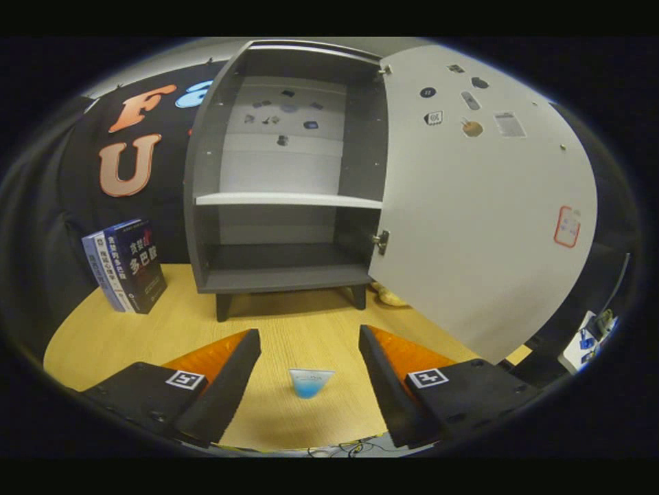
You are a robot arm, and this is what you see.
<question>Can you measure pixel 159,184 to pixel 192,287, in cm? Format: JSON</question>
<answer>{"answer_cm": 46.3}</answer>
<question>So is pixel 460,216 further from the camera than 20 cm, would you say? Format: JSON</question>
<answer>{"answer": true}</answer>
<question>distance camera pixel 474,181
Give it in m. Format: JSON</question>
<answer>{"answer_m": 0.245}</answer>
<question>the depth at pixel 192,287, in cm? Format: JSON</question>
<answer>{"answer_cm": 54.5}</answer>
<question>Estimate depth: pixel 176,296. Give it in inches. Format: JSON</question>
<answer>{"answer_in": 19.1}</answer>
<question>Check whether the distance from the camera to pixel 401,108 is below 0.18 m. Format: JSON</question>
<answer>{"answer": false}</answer>
